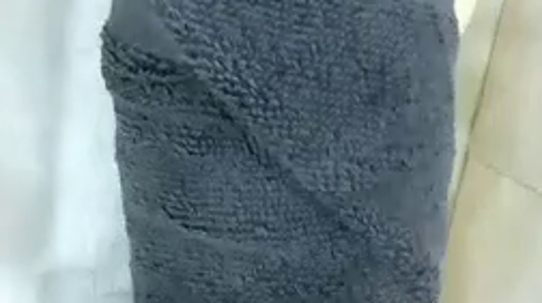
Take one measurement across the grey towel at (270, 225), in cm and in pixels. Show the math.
True size ≈ 7.0 cm
Edge pixels: (127, 220), (443, 232)
Size in the image = √((443 - 127)² + (232 - 220)²) = 316 px
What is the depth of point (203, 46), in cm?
14.0
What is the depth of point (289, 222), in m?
0.156
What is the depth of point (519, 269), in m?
0.306
